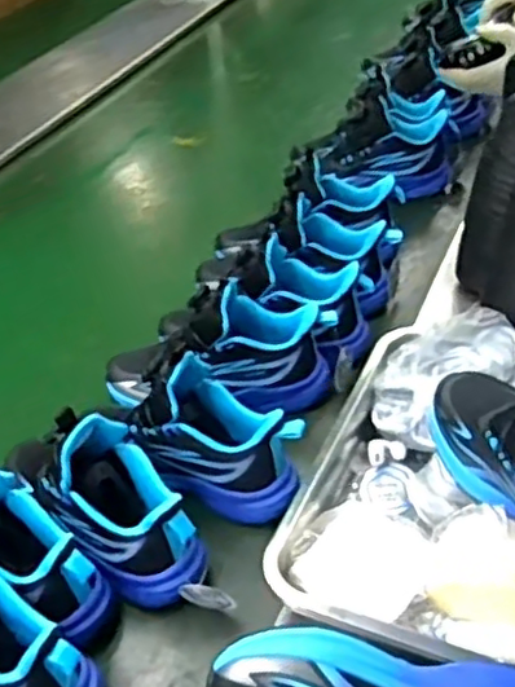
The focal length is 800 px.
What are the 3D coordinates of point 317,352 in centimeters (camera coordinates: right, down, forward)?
(6.4, 1.1, 86.2)

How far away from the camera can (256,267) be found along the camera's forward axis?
86.7cm

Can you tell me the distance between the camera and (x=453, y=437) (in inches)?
25.03

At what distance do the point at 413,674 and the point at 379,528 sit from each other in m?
0.177

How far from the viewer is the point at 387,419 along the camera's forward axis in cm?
75.0

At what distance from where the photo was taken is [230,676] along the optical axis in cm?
50.6

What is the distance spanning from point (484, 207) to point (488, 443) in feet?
1.281

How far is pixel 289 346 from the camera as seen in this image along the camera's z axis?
829 mm

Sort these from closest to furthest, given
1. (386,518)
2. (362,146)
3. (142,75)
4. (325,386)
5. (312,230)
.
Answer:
(386,518)
(325,386)
(312,230)
(362,146)
(142,75)

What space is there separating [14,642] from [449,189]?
0.944m

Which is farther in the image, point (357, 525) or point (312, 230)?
point (312, 230)

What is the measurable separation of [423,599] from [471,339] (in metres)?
0.288

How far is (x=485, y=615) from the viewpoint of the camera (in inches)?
23.17

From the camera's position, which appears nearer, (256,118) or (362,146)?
(362,146)

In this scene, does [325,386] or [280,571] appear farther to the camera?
[325,386]

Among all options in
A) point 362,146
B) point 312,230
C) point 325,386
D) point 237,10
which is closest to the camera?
point 325,386

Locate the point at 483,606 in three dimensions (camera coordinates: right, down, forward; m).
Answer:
(0.168, 0.196, 0.588)

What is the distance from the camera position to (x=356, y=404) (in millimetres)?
756

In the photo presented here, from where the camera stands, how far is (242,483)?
2.359 ft

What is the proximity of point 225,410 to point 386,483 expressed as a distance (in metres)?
0.162

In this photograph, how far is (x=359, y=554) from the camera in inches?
25.36

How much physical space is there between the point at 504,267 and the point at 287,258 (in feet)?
0.772

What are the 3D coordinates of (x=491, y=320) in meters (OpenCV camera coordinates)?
(0.226, -0.021, 0.790)
